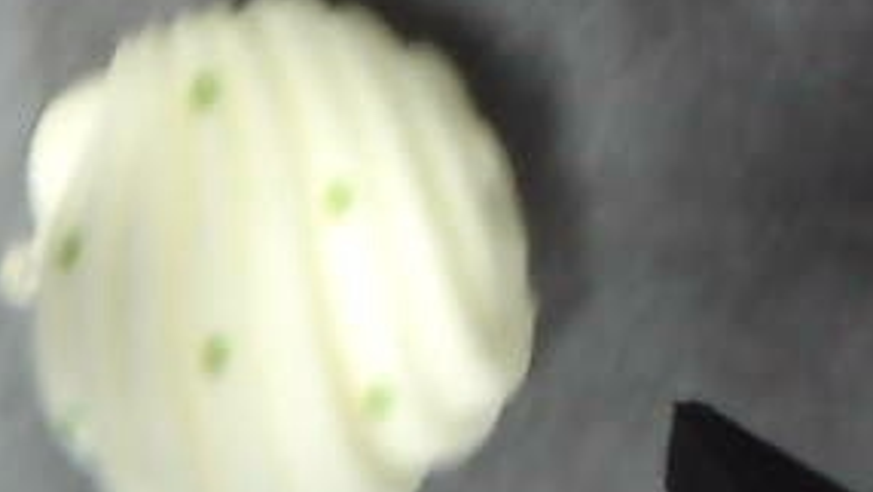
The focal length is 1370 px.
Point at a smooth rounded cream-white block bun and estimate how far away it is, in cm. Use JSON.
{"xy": [270, 264], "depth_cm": 13.5}
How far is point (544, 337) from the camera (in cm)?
15.7
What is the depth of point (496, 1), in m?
0.154
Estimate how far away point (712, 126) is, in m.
0.153
